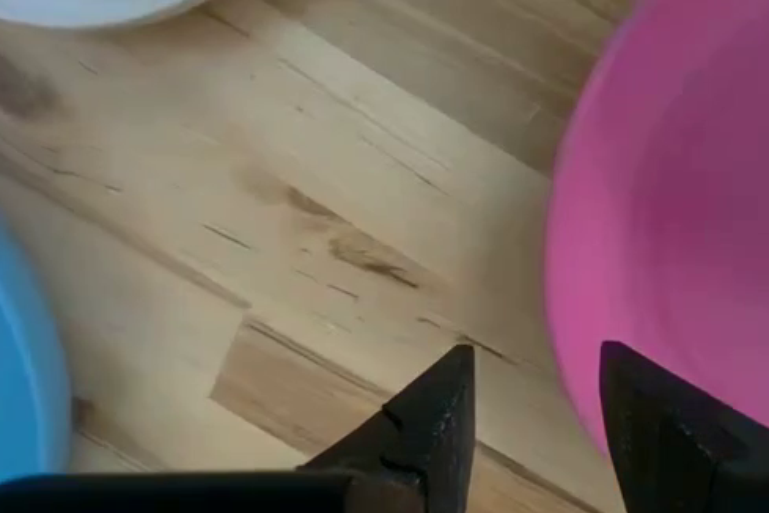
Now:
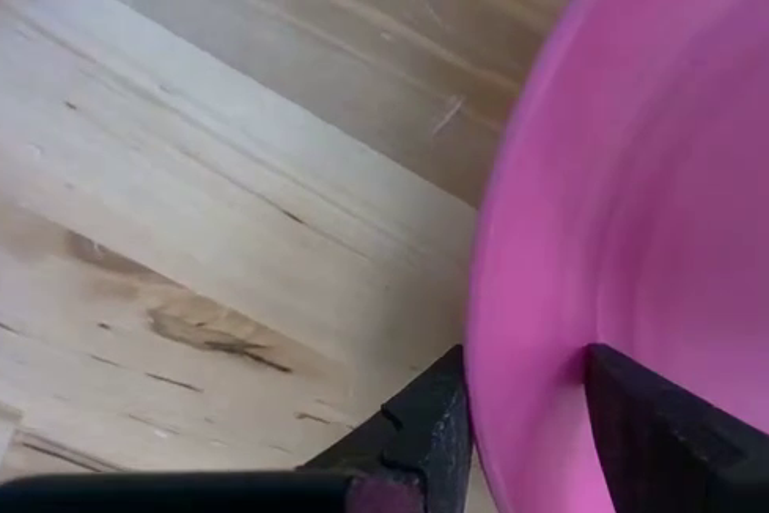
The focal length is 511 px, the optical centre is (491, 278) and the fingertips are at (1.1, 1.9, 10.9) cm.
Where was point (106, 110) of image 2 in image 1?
[319, 112]
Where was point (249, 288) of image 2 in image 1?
[394, 228]
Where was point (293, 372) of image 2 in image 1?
[418, 288]
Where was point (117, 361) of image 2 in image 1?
[310, 274]
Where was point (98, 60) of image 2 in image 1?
[318, 82]
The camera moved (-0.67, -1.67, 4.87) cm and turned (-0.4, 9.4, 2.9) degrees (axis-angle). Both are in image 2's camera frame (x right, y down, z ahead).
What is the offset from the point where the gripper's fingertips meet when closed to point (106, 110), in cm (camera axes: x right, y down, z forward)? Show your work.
In image 1: (319, 112)
Lens distortion: small
With the camera's turn undone = (319, 112) rotated by (0.4, -9.4, -2.9) degrees = (209, 107)
Shift in x = 209 - 106 = 103 px
Pixels from centre = 209 - 491 = -282 px
Depth = (focal length * move right - pixels from centre * move ahead) / shift = (511 * (-0.67) - (-282) * 4.87) / 103 = (-342.37 - (-1373.34)) / 103 = 1030.97 / 103 = 10.0 cm
Right of the camera ≈ -7.7 cm
Down from the camera ≈ -3.3 cm
From the fingertips = (right, down, depth) - fingertips = (-7.7, -3.3, 10.0) - (1.1, 1.9, 10.9) = (-8.8, -5.2, -0.9) cm
Between the fingers? no
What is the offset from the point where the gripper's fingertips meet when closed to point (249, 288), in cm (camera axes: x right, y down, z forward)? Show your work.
In image 1: (394, 228)
Lens distortion: small
With the camera's turn undone = (394, 228) rotated by (0.4, -9.4, -2.9) degrees = (301, 229)
Shift in y = 229 - 288 = -59 px
Pixels from centre = 229 - 278 = -49 px
Depth = (focal length * move down - pixels from centre * move ahead) / shift = (511 * (-1.67) - (-49) * 4.87) / (-59) = (-853.37 - (-238.63)) / (-59) = -614.74 / (-59) = 10.4 cm
Right of the camera = (x - centre x) * depth / focal length = (249 - 491) * 10.4 / 511 = -4.9 cm
Down from the camera = (y - centre y) * depth / focal length = (288 - 278) * 10.4 / 511 = 0.2 cm
From the fingertips = (right, down, depth) - fingertips = (-4.9, 0.2, 10.4) - (1.1, 1.9, 10.9) = (-6.0, -1.7, -0.5) cm
Between the fingers? no
